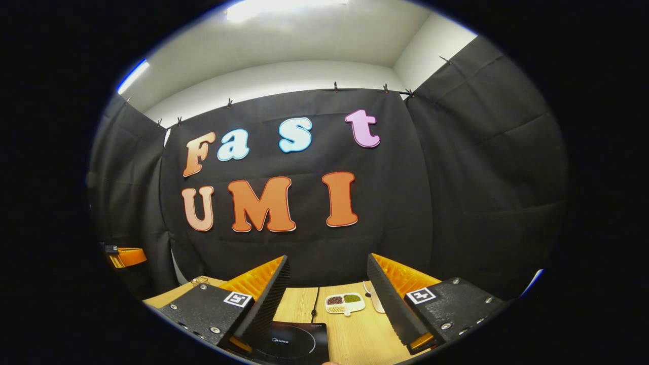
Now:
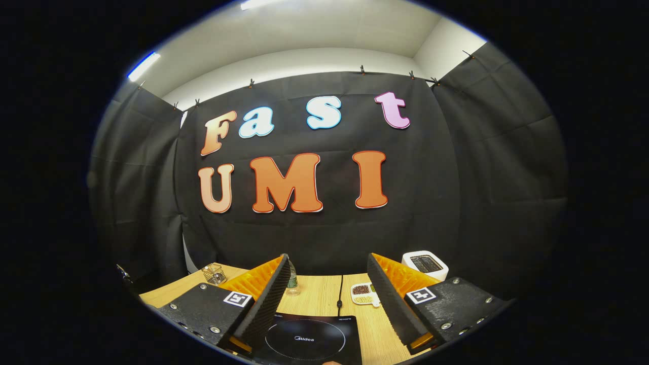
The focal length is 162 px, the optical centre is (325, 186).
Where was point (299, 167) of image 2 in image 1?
[273, 189]
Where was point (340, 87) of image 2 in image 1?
[312, 108]
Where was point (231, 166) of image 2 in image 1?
[211, 188]
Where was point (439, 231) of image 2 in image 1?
[412, 244]
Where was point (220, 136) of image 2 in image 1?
[200, 157]
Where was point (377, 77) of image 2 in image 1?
[349, 94]
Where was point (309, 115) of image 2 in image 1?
[281, 138]
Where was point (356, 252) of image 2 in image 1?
[328, 268]
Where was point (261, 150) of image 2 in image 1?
[237, 173]
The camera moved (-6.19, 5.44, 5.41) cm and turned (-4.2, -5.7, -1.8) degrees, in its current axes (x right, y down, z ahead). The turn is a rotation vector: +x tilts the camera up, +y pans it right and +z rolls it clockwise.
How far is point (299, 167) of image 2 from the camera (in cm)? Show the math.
Match in image 1: (273, 189)
Lens distortion: small
With the camera's turn undone = (273, 189) rotated by (4.2, 5.7, 1.8) degrees = (290, 176)
Shift in x = 290 - 299 = -9 px, too small to triangulate
Depth by eye ≈ 74.8 cm
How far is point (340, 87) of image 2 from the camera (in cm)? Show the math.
Match in image 1: (312, 108)
Lens distortion: too large to triangulate
Depth by eye ≈ 78.8 cm
